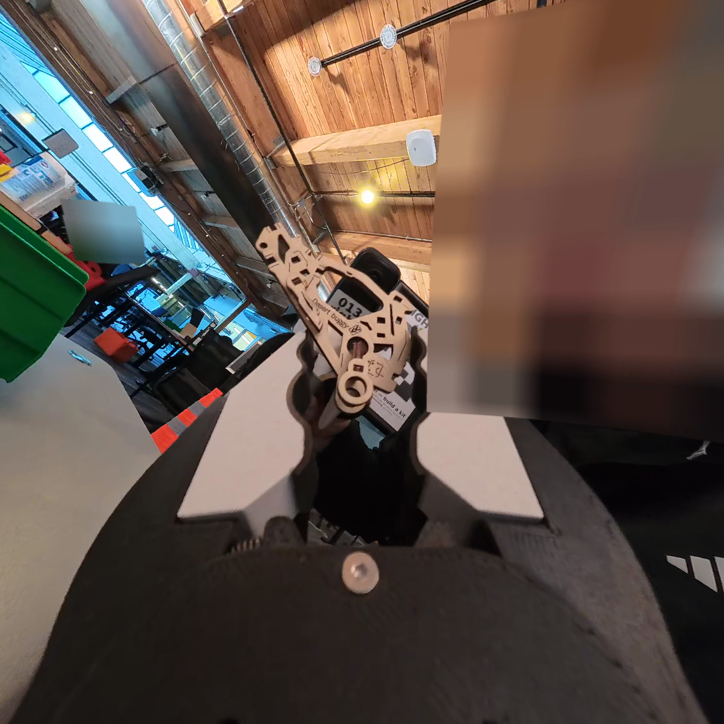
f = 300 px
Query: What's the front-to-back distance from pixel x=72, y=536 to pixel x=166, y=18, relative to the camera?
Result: 240cm.
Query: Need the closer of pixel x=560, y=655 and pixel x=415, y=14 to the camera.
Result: Pixel x=560, y=655.
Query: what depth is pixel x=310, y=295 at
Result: 13cm.
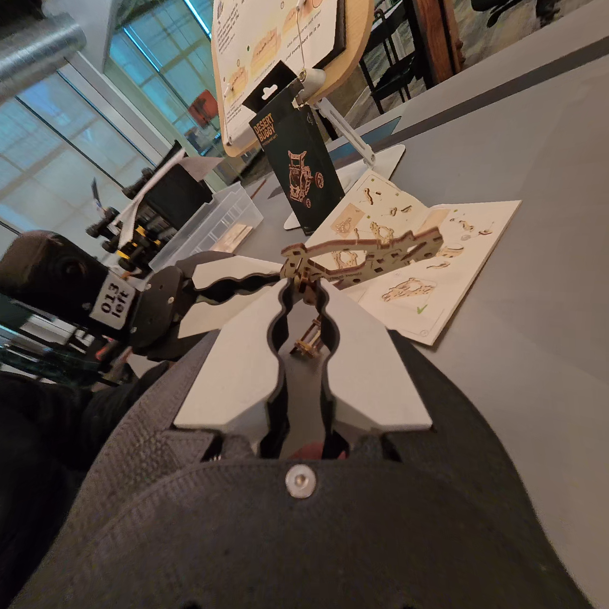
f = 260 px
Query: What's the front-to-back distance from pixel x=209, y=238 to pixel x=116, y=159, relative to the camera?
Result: 369cm.
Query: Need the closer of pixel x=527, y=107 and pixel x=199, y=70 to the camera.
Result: Pixel x=527, y=107.
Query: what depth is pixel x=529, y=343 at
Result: 16cm.
